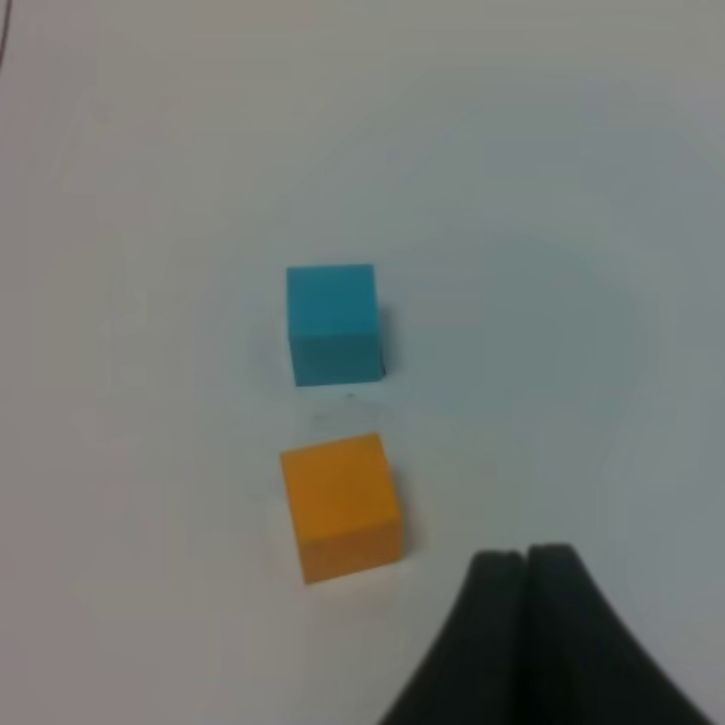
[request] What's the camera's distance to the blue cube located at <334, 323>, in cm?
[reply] 41.2 centimeters, roughly.
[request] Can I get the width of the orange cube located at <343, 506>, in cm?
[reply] The orange cube located at <343, 506>: about 4.1 centimeters.
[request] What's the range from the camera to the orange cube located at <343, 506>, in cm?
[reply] 35.4 centimeters.
